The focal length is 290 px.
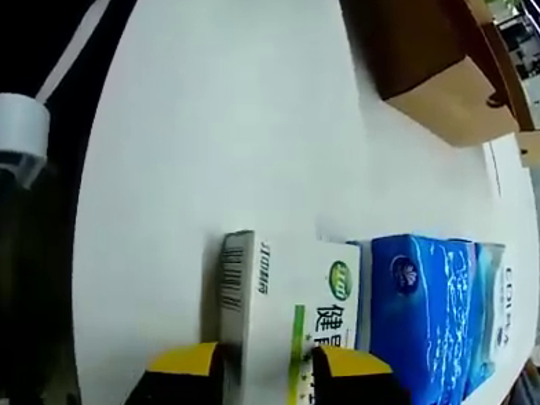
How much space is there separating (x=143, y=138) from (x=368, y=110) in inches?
6.80

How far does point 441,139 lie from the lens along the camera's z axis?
28.5 centimetres

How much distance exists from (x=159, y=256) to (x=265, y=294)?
0.052 m

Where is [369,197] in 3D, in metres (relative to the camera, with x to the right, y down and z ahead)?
(0.071, -0.004, 0.198)

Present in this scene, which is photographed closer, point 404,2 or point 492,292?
point 492,292

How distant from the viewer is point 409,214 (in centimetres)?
22.1

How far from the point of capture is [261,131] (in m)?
0.163

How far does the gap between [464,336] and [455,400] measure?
0.154ft

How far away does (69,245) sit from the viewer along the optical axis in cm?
10.5

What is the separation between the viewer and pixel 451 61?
6.78 inches

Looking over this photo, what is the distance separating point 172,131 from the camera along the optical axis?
0.137 metres

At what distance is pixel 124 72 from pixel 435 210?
272 mm

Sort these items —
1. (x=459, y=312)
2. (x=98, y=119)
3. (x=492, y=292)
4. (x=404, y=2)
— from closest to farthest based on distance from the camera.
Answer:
(x=98, y=119)
(x=459, y=312)
(x=492, y=292)
(x=404, y=2)

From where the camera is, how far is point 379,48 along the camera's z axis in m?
0.243

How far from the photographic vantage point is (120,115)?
0.411 feet

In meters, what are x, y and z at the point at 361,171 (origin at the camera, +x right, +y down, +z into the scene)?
(0.065, -0.022, 0.199)

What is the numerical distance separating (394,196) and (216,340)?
16.6 cm

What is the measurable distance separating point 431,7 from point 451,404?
30.7 centimetres

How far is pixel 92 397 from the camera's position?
3.61 inches

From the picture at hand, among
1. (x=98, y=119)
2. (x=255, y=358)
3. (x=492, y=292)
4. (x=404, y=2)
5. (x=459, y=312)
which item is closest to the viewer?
(x=255, y=358)

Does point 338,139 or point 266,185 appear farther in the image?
point 338,139

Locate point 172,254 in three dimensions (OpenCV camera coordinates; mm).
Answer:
(-44, 23, 126)

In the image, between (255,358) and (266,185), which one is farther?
(266,185)
